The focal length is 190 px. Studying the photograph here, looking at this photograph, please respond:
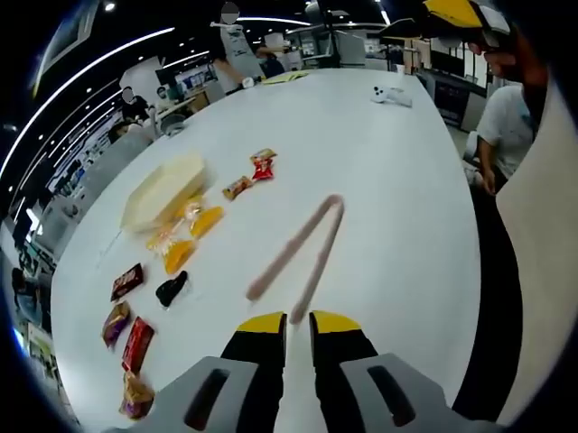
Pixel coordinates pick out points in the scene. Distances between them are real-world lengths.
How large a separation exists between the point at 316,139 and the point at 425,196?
21.5cm

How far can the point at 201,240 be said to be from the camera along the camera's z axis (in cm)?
21.9

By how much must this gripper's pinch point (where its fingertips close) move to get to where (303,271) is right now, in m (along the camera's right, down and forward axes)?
(0.012, -0.006, 0.046)

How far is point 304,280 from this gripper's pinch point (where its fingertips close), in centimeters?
4.2

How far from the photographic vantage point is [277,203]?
0.23 meters

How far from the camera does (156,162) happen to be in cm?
47.8

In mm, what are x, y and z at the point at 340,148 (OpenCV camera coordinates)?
(76, -123, 292)

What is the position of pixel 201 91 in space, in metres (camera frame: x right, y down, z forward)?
(-2.010, -2.880, 3.101)

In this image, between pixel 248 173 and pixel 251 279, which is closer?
pixel 251 279

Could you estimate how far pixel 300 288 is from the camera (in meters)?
0.16

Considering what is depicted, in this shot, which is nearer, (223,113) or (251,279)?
(251,279)

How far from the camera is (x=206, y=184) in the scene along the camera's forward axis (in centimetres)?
30.2

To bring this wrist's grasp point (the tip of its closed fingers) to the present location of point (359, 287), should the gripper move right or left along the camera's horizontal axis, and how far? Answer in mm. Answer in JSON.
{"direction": "right", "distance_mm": 59}

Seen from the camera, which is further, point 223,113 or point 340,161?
point 223,113

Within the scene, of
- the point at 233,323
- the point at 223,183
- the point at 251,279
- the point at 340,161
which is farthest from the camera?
the point at 223,183

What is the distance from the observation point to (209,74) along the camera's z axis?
3.53m

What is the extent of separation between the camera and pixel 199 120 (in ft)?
2.30

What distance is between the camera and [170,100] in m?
2.52

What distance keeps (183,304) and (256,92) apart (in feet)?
3.41

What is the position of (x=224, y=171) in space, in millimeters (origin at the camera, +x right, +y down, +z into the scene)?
(-122, -90, 314)

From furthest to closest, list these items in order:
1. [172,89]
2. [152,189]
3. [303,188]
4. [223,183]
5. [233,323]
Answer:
[172,89]
[152,189]
[223,183]
[303,188]
[233,323]

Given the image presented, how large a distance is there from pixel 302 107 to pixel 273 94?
0.34m

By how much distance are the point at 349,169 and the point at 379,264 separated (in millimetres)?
148

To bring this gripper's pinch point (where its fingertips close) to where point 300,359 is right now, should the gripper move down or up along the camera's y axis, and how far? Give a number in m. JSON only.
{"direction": "down", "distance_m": 0.055}

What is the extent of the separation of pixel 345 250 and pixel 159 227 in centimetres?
26.5

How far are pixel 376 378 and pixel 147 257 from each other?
0.30 m

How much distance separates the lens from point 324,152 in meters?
0.29
